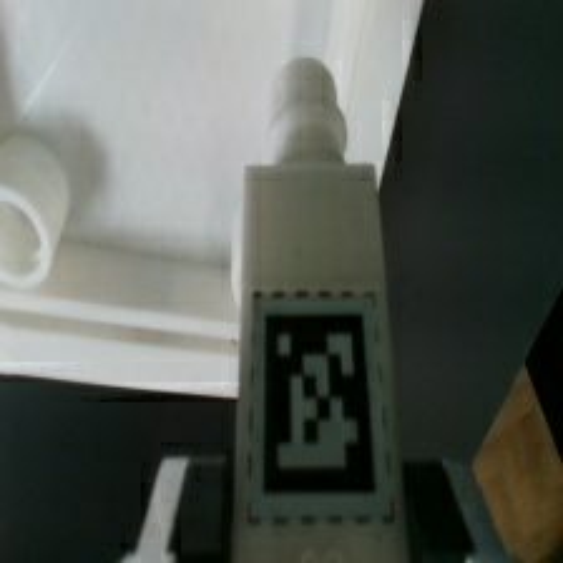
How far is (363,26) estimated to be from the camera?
0.153 meters

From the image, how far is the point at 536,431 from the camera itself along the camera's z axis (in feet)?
4.826

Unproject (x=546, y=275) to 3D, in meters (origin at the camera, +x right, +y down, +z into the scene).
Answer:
(0.163, -0.001, 0.249)

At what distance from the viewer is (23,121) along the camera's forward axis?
18.5cm

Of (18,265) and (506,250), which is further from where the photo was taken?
(506,250)

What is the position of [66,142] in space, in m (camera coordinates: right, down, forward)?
(-0.105, -0.036, 0.191)

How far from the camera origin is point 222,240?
0.713 ft

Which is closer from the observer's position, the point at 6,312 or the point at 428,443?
the point at 6,312

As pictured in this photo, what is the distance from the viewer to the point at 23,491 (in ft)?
0.967

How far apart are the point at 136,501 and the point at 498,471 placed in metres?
1.584

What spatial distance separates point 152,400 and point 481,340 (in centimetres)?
22.3

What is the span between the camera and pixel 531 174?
0.220 meters

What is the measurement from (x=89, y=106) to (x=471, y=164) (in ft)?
0.634

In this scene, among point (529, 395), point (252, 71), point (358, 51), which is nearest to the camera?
point (358, 51)

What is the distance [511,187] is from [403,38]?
0.106m

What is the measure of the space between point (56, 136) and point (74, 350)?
0.061m

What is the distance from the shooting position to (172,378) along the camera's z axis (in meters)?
0.217

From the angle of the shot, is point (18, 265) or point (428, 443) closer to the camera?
point (18, 265)

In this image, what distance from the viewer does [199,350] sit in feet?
0.696

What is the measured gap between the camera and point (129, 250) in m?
0.216

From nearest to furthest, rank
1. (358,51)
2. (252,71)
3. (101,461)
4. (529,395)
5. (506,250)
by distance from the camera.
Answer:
(358,51) → (252,71) → (506,250) → (101,461) → (529,395)

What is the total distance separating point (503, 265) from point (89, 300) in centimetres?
23.5

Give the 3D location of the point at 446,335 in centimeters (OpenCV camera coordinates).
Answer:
(10.7, 2.2, 26.4)
